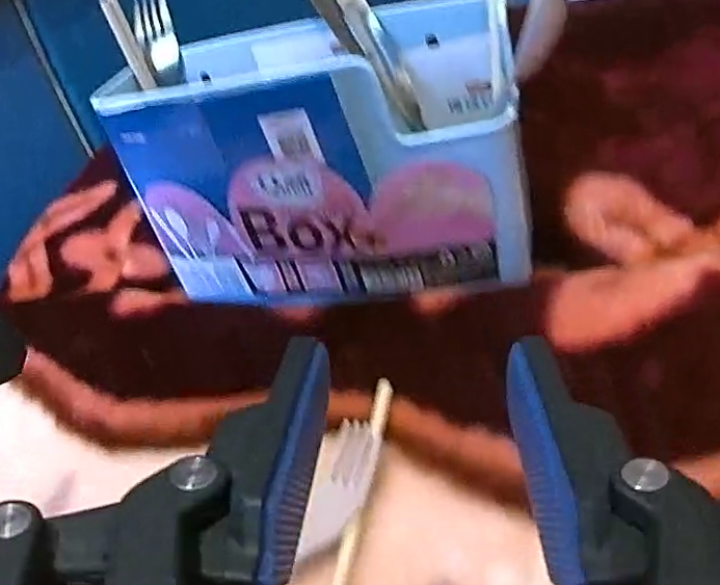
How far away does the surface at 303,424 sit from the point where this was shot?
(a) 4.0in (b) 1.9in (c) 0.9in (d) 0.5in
a
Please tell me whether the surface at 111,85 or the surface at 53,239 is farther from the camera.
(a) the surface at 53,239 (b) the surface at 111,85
a
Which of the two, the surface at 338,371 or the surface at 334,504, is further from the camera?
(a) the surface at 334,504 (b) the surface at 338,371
b
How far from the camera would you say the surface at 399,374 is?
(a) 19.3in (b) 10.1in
b
